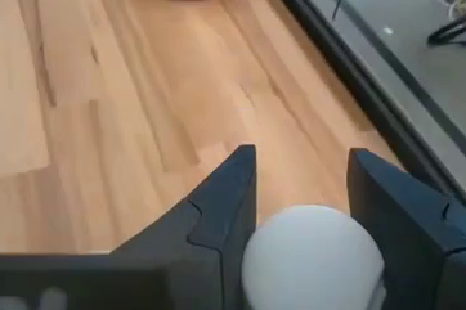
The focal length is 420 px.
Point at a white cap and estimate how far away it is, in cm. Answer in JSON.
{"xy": [312, 257], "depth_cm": 7.6}
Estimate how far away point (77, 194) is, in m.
0.271
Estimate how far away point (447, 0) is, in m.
2.154
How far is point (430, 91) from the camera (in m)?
1.680
